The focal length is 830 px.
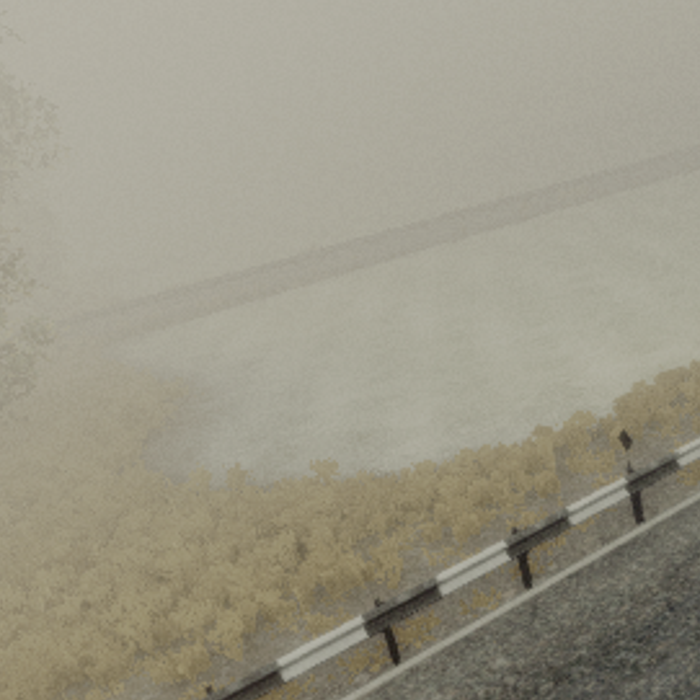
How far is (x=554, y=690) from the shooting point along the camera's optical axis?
27.1 feet

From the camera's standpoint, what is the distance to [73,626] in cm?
1311

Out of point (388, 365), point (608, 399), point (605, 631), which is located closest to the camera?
point (605, 631)

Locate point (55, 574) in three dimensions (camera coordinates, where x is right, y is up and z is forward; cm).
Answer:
(-470, -379, 1492)

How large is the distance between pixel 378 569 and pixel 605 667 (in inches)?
179

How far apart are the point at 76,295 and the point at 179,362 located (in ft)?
83.8

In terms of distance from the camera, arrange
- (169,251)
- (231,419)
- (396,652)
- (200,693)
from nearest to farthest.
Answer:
1. (396,652)
2. (200,693)
3. (231,419)
4. (169,251)

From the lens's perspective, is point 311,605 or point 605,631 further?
point 311,605

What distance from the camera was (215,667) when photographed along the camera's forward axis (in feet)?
36.6

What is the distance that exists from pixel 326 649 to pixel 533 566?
3.20m

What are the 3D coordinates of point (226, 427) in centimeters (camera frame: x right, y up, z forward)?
(-294, -204, 2216)

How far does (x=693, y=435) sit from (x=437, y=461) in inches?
200

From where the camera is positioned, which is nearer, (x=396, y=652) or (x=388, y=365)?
(x=396, y=652)

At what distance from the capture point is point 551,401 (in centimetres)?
1820

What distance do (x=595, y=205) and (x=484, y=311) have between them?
2098 centimetres

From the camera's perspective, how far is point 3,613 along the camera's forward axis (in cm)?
1421

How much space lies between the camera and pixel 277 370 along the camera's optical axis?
26607 mm

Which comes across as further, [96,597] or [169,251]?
[169,251]
